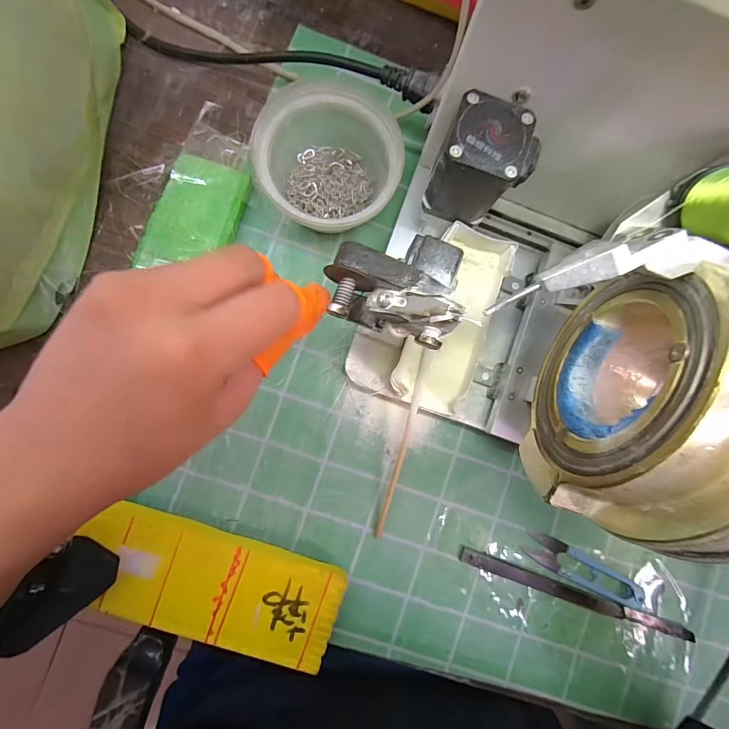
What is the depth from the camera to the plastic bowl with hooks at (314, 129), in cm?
27.0
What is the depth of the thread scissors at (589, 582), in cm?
29.0
